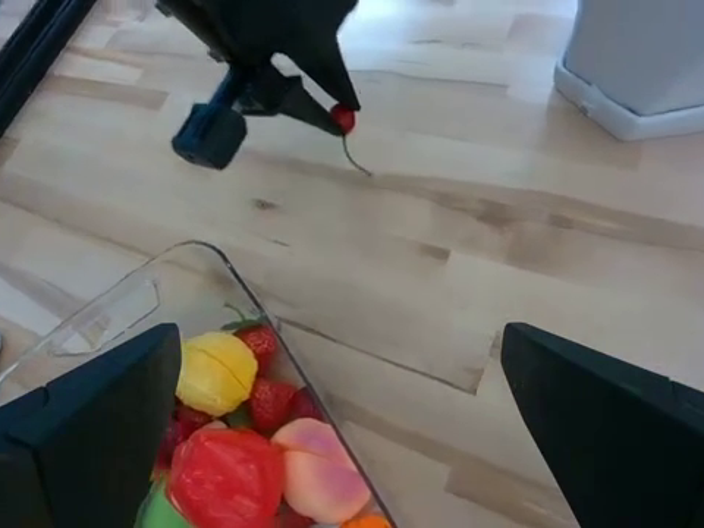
depth at the spot at pixel x=497, y=25 (metres): 0.404
depth reading for the spot at pixel x=143, y=266 (metres): 0.394
the spot at pixel x=583, y=214 distance from lens (metres): 0.327
point-to-point distance the spot at pixel x=440, y=239–the spot at pixel x=382, y=426 (metres): 0.132
the spot at pixel x=148, y=382 camera distance (metres): 0.084
nearest pick (the spot at pixel x=382, y=426, the spot at pixel x=178, y=104): spot at pixel x=382, y=426
camera range to the spot at pixel x=440, y=239 (metres): 0.342
straight-line distance the spot at pixel x=497, y=25 to the spot at pixel x=178, y=104 (metres): 0.302
